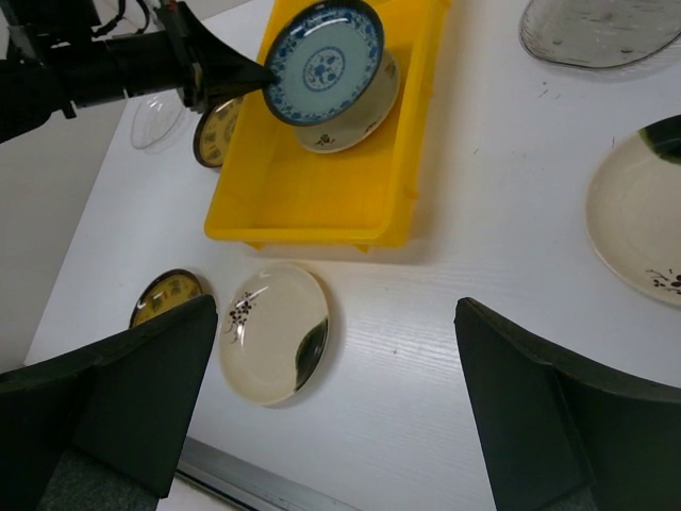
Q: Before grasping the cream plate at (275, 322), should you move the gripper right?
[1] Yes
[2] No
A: 2
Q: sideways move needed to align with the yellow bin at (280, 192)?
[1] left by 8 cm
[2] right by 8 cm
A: 1
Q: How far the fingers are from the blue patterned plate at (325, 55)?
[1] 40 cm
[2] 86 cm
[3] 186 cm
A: 1
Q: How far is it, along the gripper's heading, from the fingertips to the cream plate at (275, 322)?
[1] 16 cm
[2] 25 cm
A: 1
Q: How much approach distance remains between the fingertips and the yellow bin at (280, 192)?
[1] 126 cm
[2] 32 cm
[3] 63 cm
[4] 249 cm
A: 2
